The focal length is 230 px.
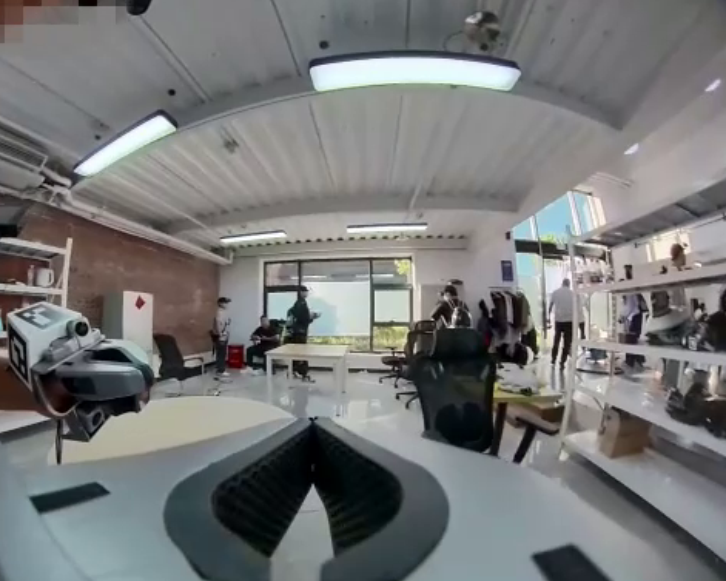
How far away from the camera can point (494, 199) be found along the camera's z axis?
343.7cm

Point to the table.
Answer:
(181,423)

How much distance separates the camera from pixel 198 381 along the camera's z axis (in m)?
3.220

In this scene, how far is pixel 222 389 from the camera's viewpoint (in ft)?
10.197

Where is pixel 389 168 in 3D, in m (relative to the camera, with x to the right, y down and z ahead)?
(0.362, -1.495, 2.763)

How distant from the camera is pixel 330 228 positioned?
15.167 ft

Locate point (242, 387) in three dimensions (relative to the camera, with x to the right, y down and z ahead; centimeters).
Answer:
(-194.1, 162.5, 332.4)

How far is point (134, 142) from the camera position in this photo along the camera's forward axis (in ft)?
3.639

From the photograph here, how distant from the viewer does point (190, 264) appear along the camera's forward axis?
4008mm

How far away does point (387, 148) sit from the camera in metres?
2.389

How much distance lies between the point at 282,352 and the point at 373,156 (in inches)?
105.04

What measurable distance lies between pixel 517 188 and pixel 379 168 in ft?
6.977

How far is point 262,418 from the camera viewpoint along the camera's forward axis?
96.5 cm

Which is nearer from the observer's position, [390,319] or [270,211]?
[270,211]

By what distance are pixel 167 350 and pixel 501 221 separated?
5596 millimetres

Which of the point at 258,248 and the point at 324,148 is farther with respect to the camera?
the point at 258,248

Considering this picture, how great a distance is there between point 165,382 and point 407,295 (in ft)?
16.670

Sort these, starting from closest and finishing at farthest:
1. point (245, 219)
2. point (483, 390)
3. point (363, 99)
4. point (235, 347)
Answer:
point (483, 390), point (363, 99), point (245, 219), point (235, 347)
